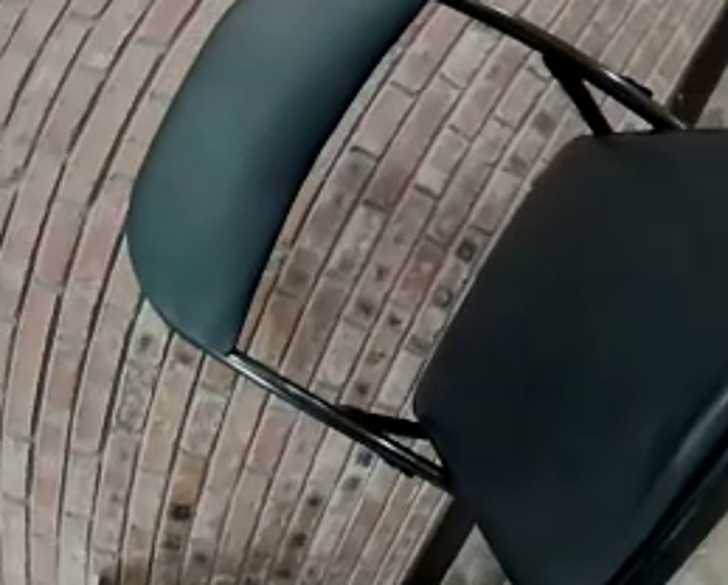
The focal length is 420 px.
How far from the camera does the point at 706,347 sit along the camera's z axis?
192 mm

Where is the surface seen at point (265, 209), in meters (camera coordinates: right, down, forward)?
(-0.099, -0.084, 0.468)

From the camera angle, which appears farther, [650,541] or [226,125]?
[226,125]

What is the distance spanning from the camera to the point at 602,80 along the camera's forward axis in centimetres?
37.5

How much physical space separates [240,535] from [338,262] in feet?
1.730

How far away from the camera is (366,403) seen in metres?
0.770

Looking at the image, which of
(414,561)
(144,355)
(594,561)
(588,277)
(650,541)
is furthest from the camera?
(414,561)

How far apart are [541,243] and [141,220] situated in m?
0.418

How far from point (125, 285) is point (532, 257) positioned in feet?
1.875

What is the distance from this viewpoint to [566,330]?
1.034ft

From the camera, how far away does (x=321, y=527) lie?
2.563ft

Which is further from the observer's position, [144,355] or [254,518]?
[254,518]

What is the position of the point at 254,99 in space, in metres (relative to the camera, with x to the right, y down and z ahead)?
(-0.113, -0.193, 0.459)

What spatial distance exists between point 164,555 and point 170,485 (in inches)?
6.10

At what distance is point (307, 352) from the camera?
0.735 meters

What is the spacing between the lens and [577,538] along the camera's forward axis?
0.671ft

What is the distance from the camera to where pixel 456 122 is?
2.420 feet

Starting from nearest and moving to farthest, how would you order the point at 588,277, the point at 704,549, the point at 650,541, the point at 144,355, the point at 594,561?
the point at 650,541 → the point at 594,561 → the point at 588,277 → the point at 704,549 → the point at 144,355

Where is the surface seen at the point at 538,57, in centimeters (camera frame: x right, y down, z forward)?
(27.9, -44.4, 74.9)

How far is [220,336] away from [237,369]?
1.53 inches

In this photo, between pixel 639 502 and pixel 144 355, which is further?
pixel 144 355

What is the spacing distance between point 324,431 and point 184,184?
46.8cm

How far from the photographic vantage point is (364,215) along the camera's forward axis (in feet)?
2.389
